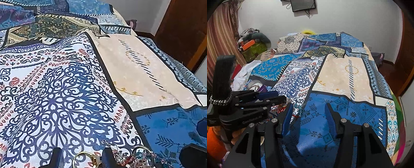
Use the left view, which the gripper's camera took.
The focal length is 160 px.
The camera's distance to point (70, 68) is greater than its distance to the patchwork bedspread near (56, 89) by 2.9 cm.
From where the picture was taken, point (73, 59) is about 20.2 cm away.
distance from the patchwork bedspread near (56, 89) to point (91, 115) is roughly 4.5 cm
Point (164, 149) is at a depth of 13.7 cm.
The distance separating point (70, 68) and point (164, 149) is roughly 13.4 cm.
